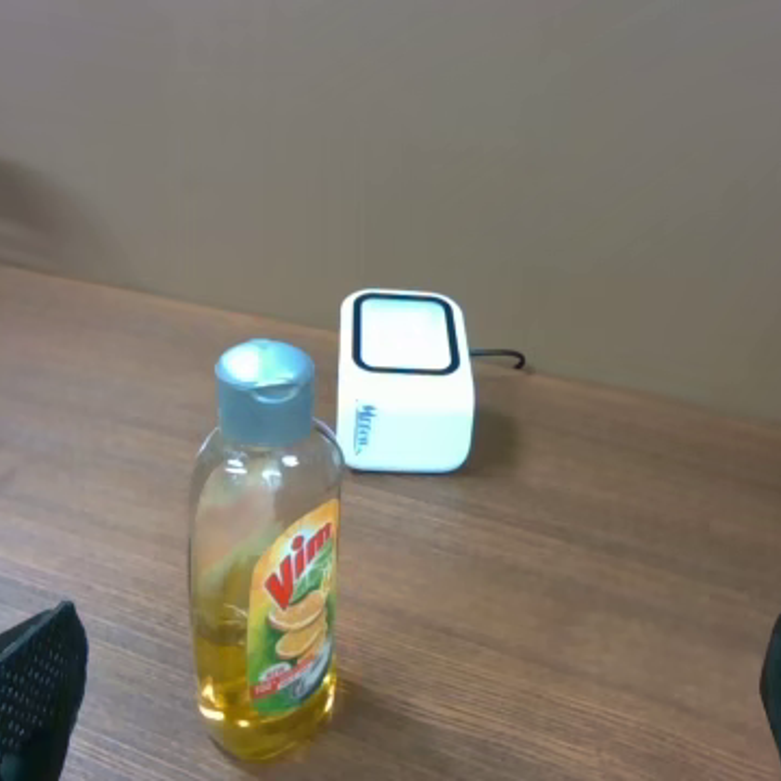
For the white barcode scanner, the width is 9 cm.
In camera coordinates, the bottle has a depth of 23 cm.
